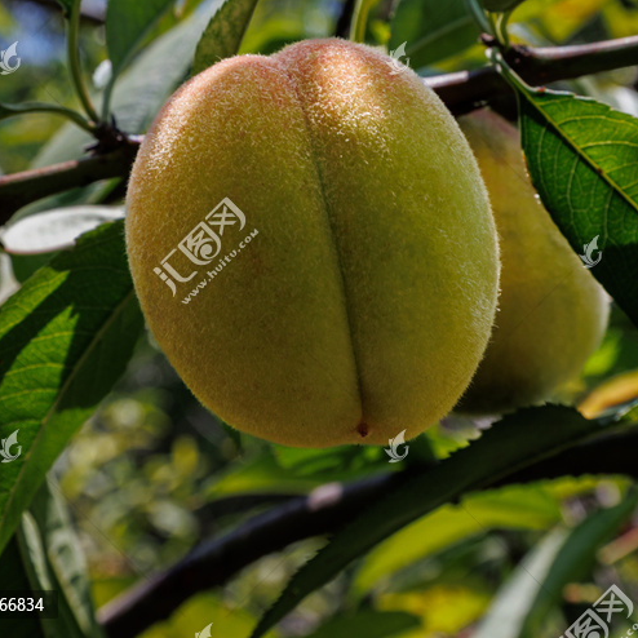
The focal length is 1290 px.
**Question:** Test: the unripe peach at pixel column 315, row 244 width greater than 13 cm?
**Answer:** No.

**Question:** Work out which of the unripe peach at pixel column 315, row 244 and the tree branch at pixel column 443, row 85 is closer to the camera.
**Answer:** Going with the unripe peach.

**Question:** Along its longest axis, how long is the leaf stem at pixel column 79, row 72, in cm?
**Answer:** 2.2 cm or so.

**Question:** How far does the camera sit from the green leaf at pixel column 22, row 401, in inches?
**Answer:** Somewhere near 8.6 in.

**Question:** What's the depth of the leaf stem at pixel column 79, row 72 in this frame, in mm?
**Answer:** It's 234 mm away.

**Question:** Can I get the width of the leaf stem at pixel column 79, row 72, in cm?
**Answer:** My estimate is 0.2 cm.

